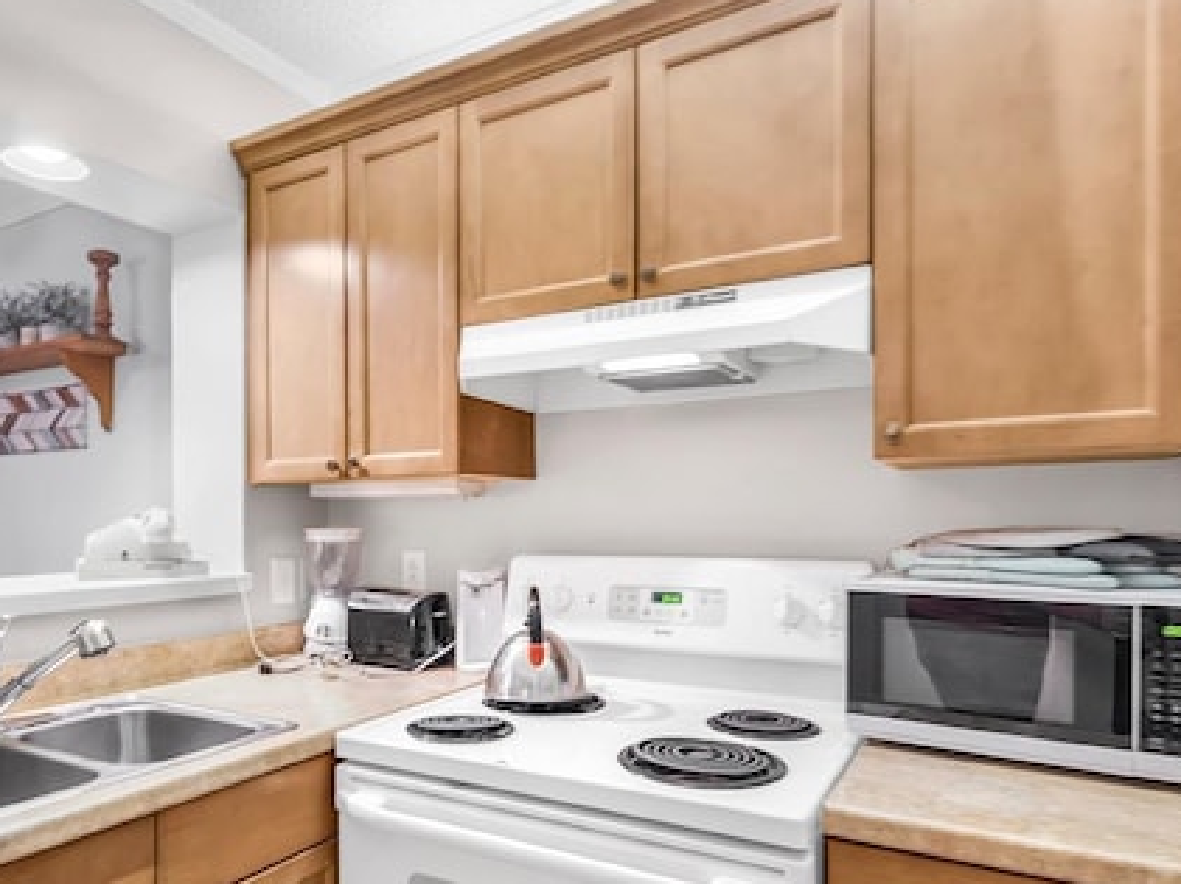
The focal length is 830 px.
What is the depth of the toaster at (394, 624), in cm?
213.3
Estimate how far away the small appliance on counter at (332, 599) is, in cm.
229.5
